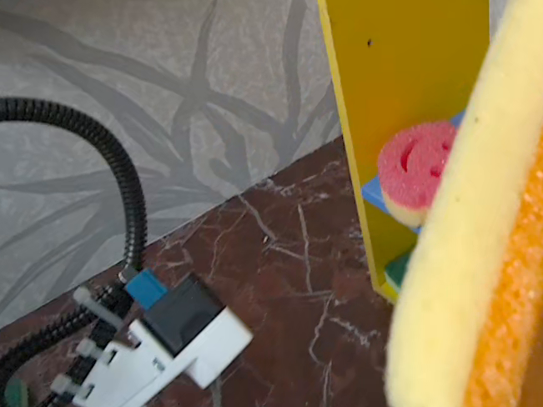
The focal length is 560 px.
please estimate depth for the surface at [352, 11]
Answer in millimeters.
Approx. 438 millimeters.
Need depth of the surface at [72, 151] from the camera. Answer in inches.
Approx. 29.9 inches.
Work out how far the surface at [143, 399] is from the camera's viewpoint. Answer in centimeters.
Approx. 29.8 centimeters.
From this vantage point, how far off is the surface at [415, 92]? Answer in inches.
Approx. 20.6 inches.
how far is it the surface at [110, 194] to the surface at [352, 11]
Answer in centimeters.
Approx. 46.2 centimeters.
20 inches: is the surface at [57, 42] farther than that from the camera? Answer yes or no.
Yes.
